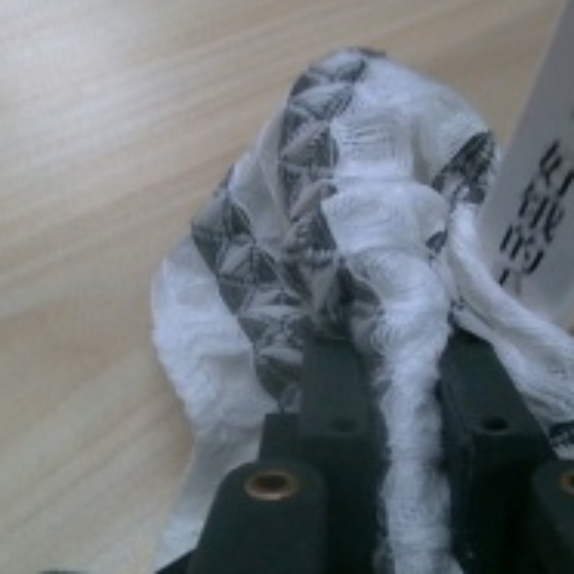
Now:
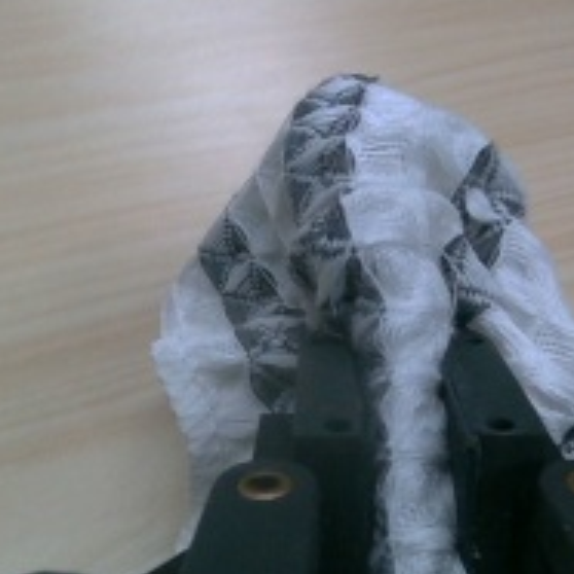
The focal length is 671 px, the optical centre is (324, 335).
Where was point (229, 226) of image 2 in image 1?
moved
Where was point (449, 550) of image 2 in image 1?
moved
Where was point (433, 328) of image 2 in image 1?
moved
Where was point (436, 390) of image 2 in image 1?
moved
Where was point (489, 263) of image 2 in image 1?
moved
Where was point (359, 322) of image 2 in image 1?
moved
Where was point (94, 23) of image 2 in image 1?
out of view
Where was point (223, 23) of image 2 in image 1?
out of view
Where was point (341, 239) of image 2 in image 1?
moved
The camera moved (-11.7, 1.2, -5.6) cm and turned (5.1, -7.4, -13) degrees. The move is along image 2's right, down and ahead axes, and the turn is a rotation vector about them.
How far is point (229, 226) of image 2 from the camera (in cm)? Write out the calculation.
In image 1: it moved, so can't triangulate
Estimated depth ≈ 12.5 cm
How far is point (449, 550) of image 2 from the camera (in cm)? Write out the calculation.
In image 1: it moved, so can't triangulate
Estimated depth ≈ 8.2 cm
